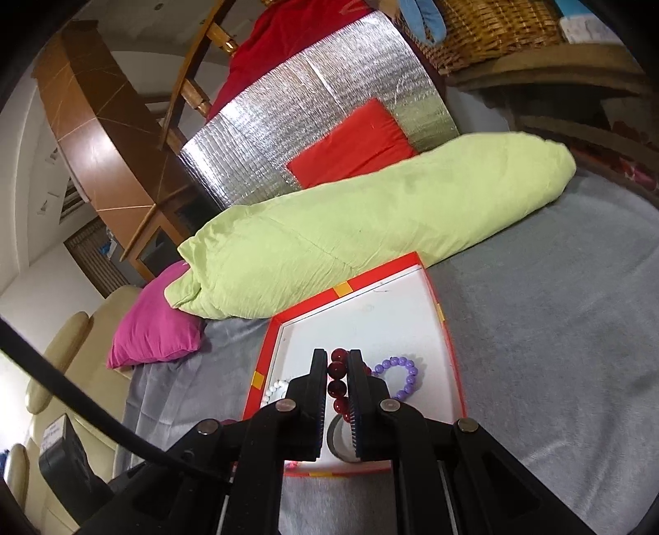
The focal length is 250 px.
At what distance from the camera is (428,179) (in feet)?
1.069

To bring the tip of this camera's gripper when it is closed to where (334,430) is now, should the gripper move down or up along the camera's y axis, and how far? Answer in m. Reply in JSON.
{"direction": "down", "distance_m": 0.109}

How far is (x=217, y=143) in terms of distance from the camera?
2.627 feet

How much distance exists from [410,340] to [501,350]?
10.2 cm

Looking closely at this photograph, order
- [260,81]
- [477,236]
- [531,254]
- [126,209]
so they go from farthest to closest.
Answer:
[126,209] > [260,81] > [477,236] > [531,254]

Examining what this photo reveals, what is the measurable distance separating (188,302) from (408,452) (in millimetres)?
591

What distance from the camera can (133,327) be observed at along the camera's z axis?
1.818 feet

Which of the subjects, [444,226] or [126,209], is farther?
[126,209]

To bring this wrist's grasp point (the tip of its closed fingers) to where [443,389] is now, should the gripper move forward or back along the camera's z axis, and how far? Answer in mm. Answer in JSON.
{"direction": "forward", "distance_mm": 73}

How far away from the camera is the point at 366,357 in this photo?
28.5 cm

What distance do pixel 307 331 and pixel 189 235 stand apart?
2.535 feet

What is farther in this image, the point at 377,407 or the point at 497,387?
the point at 497,387

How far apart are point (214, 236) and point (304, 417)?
1.825ft

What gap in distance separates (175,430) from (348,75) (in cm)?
112.2

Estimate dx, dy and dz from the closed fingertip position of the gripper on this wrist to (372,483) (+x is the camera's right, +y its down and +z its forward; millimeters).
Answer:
(33, 134, 45)

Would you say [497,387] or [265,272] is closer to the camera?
[497,387]

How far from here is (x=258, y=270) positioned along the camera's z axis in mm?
415

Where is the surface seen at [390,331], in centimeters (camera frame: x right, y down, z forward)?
(6.7, 4.9, 29.3)

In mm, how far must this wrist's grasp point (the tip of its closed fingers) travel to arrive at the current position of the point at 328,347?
211

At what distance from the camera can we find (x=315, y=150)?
78.2 centimetres

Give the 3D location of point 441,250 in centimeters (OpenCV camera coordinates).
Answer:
(14.8, -5.6, 32.5)

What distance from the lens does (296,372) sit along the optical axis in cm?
33.7

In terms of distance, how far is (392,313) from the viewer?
1.023ft

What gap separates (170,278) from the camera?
0.651 meters

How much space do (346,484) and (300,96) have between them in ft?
3.293

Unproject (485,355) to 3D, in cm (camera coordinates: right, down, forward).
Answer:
(14.5, 6.3, 20.5)

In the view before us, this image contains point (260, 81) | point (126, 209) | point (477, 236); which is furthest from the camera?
point (126, 209)
